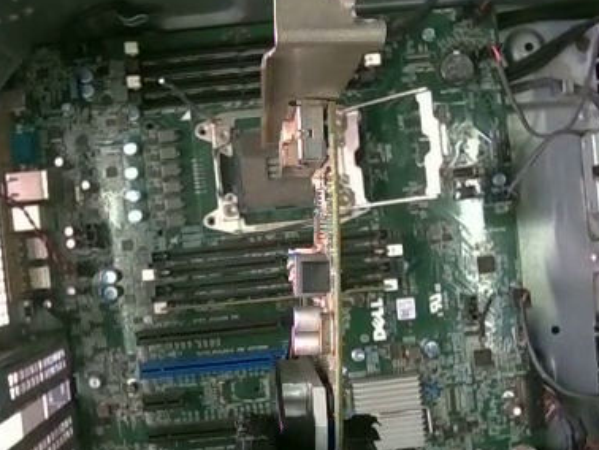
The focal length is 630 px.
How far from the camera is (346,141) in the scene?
38.3cm

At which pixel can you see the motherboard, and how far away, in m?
[197,228], 0.384 m

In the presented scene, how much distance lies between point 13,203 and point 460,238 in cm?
26.8

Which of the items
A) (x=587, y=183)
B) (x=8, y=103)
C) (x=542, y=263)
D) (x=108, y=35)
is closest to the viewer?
(x=587, y=183)

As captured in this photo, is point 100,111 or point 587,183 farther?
point 100,111

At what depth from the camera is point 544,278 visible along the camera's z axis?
41.0cm

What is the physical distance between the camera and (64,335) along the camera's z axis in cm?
37.5

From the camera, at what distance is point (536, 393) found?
39.3cm

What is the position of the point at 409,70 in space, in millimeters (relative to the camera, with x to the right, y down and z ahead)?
(68, -96, 396)

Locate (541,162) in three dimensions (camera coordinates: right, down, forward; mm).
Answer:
(155, -40, 409)

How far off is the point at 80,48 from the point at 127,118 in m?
0.05

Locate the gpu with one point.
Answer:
(319, 236)

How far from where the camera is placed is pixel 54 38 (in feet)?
1.24

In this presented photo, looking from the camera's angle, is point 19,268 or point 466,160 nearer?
point 19,268

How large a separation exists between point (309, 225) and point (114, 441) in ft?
0.59

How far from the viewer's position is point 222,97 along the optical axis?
0.39 meters

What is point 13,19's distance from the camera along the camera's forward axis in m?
0.32

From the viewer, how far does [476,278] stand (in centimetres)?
39.4

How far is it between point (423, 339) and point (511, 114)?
152 mm
